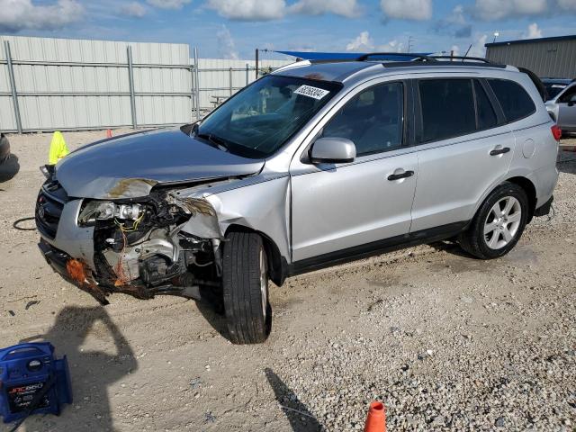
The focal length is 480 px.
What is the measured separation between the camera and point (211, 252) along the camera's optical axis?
329 cm

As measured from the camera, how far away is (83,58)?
14195 millimetres

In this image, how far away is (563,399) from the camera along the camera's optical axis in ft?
9.64

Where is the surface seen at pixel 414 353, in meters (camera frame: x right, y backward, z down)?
(0.90, -3.39, 0.97)

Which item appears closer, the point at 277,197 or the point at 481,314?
the point at 277,197

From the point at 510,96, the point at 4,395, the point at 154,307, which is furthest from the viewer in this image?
the point at 510,96

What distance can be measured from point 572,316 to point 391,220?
66.6 inches

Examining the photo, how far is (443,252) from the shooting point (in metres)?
5.23

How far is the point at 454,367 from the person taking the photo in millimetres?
3234

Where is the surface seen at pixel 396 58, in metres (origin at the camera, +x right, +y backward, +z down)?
(1.18, -5.18, -1.71)

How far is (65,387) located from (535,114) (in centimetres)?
469

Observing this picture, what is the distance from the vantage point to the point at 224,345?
3438 mm

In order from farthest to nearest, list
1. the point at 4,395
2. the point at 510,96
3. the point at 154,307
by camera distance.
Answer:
1. the point at 510,96
2. the point at 154,307
3. the point at 4,395

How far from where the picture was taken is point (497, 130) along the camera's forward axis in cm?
444

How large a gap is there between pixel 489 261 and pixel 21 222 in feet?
17.5

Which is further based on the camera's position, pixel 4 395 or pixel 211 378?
pixel 211 378

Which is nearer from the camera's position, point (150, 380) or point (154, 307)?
point (150, 380)

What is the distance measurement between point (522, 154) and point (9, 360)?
448 centimetres

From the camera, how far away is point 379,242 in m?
3.98

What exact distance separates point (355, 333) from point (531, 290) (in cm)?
192

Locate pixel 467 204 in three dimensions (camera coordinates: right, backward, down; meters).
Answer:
(1.65, -4.39, -0.10)

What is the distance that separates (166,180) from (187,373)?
127 cm

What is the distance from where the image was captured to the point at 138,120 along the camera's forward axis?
15438mm
